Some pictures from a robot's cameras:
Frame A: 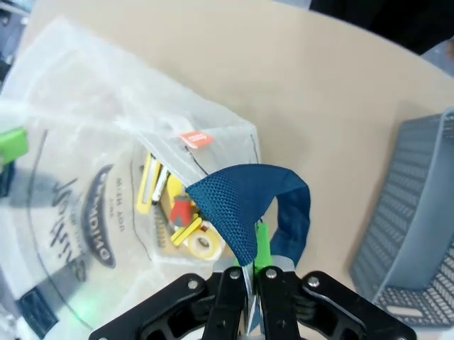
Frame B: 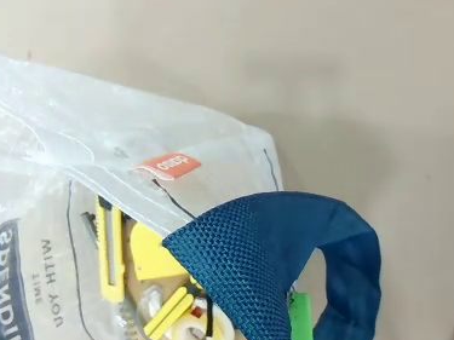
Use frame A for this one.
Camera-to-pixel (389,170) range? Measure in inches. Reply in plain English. The depth of pixel (389,170) is 13.5 inches.
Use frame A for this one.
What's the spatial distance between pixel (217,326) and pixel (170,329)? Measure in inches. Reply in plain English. From pixel (217,326) to pixel (170,329) it is 0.9 inches.
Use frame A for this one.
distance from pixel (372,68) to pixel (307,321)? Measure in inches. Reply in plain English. The estimated distance from pixel (307,321) to pixel (372,68) is 15.5 inches.
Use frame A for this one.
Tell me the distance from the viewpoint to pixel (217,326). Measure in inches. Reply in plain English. Relative to the camera, pixel (217,326) sits at a depth of 2.9 inches.
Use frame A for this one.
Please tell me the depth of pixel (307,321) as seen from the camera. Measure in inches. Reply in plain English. Along the camera's viewing axis, pixel (307,321) is 3.7 inches out.
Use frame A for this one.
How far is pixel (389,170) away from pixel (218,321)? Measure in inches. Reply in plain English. Taking depth into account, pixel (389,170) and pixel (218,321) are 14.8 inches apart.
